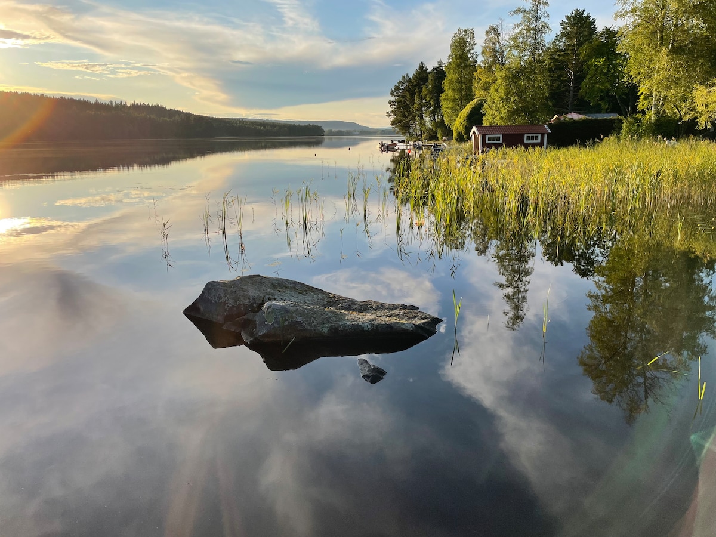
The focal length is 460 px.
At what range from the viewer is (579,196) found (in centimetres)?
1121

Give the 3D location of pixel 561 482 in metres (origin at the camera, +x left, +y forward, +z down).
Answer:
(-1.39, 3.13, 1.46)

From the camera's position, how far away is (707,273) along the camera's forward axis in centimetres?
720

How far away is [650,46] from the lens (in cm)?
2562

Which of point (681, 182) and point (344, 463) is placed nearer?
point (344, 463)

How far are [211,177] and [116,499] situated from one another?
2350cm

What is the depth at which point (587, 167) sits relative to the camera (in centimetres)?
1317

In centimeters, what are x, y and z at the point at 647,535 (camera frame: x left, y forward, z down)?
(-170, 269, 156)

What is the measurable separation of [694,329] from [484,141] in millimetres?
28696

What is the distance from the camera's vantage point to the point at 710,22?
24000 millimetres

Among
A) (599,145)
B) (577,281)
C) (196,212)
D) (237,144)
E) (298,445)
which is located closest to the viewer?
(298,445)

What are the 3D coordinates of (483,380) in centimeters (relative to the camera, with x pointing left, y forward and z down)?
(-124, 454, 111)

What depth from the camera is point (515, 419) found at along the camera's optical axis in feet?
12.7

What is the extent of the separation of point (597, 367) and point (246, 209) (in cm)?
1279

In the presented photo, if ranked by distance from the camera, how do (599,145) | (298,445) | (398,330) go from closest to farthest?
(298,445) < (398,330) < (599,145)

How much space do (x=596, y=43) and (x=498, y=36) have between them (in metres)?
10.8

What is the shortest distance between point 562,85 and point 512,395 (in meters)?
64.5

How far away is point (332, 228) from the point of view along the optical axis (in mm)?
12312

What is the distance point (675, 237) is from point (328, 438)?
892cm

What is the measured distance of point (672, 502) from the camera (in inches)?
114

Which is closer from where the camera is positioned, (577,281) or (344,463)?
(344,463)

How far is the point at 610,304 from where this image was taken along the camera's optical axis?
6234mm

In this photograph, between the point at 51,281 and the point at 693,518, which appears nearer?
the point at 693,518
